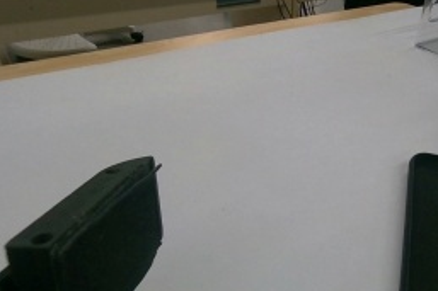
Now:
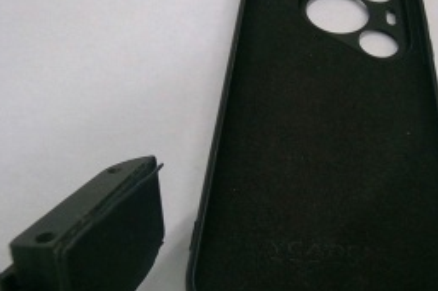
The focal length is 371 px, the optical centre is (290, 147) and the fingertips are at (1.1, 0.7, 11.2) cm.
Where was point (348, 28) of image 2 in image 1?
out of view
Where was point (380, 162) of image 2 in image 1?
out of view
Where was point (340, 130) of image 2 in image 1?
out of view
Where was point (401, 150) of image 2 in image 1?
out of view
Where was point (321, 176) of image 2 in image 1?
out of view
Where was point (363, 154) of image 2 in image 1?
out of view
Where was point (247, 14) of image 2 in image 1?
[414, 198]
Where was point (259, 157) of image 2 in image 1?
out of view
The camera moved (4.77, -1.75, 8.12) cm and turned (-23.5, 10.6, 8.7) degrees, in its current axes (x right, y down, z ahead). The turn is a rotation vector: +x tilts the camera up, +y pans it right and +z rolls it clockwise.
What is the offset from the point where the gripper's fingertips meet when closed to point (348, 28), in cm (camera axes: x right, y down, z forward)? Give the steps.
In image 1: out of view, so can't triangulate
Depth by eye ≈ 16.3 cm
Right of the camera = (x - centre x) × depth / focal length = (348 - 290) × 16.3 / 371 = 2.5 cm
Down from the camera = (y - centre y) × depth / focal length = (28 - 147) × 16.3 / 371 = -5.2 cm
From the fingertips = (right, down, depth) - fingertips = (2.5, -5.2, 16.3) - (1.1, 0.7, 11.2) = (1.4, -5.9, 5.1) cm
If I closed now, would that point be between the fingertips? no
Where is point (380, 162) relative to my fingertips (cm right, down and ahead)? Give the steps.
In image 1: out of view, so can't triangulate
Depth by eye ≈ 12.6 cm
Right of the camera = (x - centre x) × depth / focal length = (380 - 290) × 12.6 / 371 = 3.1 cm
Down from the camera = (y - centre y) × depth / focal length = (162 - 147) × 12.6 / 371 = 0.5 cm
From the fingertips = (right, down, depth) - fingertips = (3.1, 0.5, 12.6) - (1.1, 0.7, 11.2) = (2.0, -0.2, 1.4) cm
If I closed now, would that point be between the fingertips? maybe
